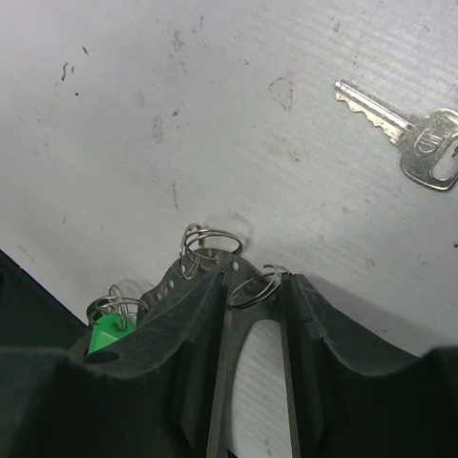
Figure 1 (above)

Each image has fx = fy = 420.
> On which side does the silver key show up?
right
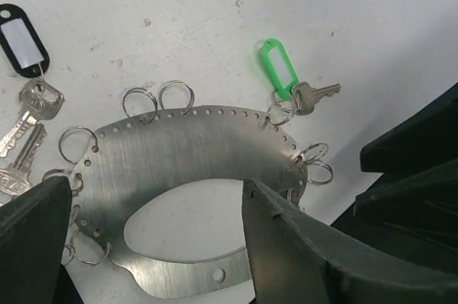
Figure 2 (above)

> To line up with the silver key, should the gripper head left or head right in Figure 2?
left
